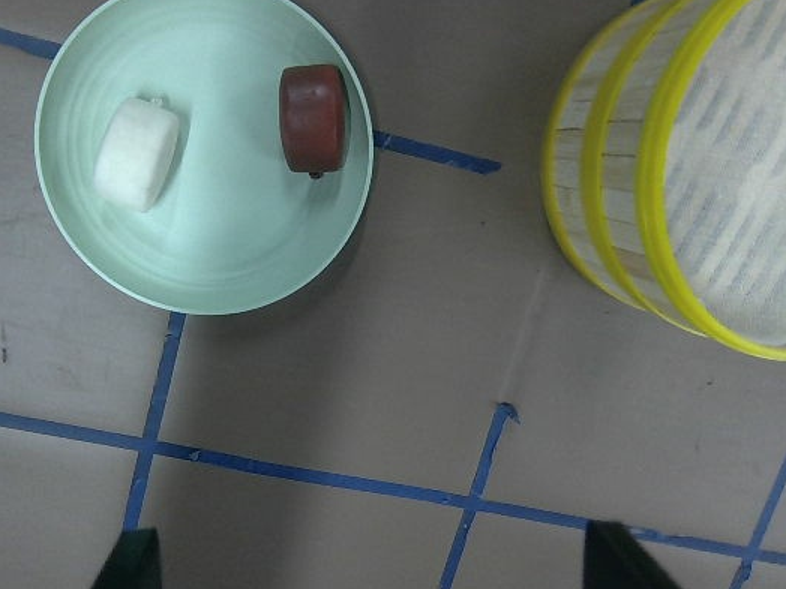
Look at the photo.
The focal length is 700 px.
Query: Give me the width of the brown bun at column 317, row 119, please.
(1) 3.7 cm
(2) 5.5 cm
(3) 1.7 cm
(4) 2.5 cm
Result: (1)
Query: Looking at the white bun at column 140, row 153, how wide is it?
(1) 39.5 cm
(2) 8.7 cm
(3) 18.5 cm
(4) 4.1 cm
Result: (4)
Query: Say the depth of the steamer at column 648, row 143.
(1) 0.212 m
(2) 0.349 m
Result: (2)
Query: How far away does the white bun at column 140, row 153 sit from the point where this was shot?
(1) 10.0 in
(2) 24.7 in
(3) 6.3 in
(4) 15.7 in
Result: (4)
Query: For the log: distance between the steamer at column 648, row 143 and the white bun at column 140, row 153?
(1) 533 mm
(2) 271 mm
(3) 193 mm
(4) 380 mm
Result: (2)
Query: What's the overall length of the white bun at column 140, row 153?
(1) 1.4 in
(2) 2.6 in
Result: (2)
